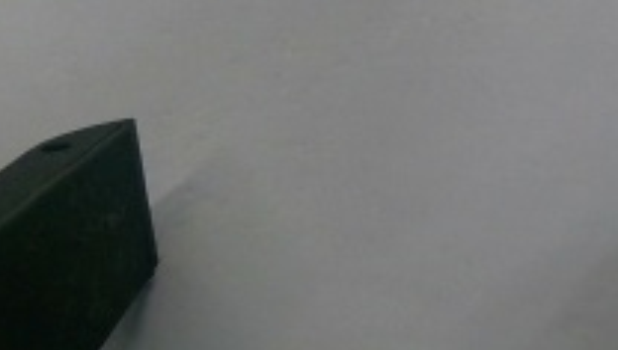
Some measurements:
<question>I want to know how far the spot at [271, 218] is from the camera. Roughly is fine.</question>
<answer>approx. 10 cm</answer>
<question>Tell me how far into the scene the spot at [473, 99] sits, measured from the camera. Roughly is fine.</question>
<answer>approx. 11 cm</answer>
<question>Is it the spot at [188, 75] or the spot at [577, 256] that's farther from the camera?</question>
<answer>the spot at [188, 75]</answer>
<question>Is the spot at [298, 134] less than 5 cm out from the lens?</question>
<answer>no</answer>
<question>How far is the spot at [194, 185] from me, looking through this camera? Roughly is fine.</question>
<answer>approx. 11 cm</answer>
